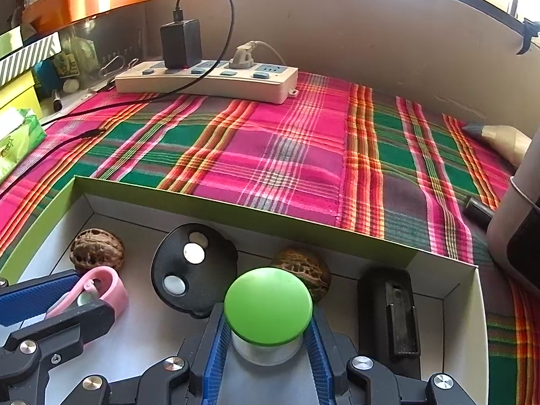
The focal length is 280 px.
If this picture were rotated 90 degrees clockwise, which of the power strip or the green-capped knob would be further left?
The green-capped knob.
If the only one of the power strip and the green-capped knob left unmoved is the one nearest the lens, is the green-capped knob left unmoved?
Yes.
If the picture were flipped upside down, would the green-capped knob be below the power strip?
No.
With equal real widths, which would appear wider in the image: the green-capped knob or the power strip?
The green-capped knob.
